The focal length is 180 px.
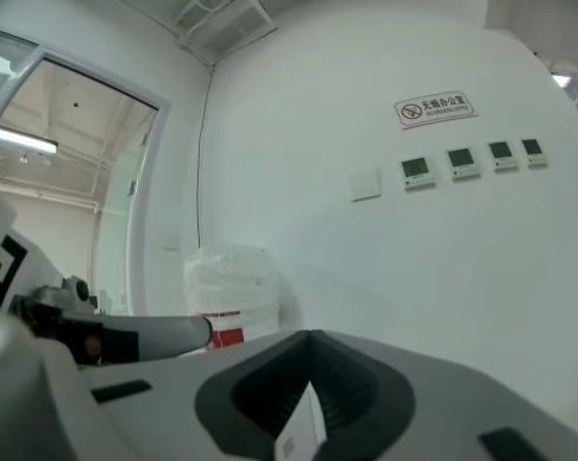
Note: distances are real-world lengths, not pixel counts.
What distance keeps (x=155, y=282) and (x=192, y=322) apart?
917 millimetres

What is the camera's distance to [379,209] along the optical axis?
0.455 meters

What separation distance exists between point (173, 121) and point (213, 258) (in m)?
1.180

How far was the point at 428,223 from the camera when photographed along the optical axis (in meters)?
0.380

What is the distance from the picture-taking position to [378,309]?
1.354 ft

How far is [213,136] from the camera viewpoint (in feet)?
3.254

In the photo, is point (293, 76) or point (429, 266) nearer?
point (429, 266)

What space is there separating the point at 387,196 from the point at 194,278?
1.779ft

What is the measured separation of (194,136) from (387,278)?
1.394 m

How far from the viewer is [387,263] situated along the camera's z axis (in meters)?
0.423

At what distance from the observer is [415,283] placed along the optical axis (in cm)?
37.5

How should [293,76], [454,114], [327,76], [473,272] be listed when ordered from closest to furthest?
[473,272], [454,114], [327,76], [293,76]

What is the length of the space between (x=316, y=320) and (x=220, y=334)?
0.278 metres

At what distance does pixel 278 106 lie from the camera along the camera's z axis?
0.740 meters

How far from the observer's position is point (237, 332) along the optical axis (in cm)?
38.6

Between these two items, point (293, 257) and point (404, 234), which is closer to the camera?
point (404, 234)

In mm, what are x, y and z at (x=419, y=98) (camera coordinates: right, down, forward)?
(408, -445, 423)

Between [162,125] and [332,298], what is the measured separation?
1.376 m

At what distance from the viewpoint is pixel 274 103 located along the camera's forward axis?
759 mm

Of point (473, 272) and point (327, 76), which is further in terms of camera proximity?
point (327, 76)

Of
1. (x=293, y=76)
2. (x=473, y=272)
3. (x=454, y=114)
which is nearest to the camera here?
(x=473, y=272)

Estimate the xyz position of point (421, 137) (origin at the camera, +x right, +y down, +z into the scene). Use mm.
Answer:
(379, -283, 413)

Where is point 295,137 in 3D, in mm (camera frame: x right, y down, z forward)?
(20, -360, 653)
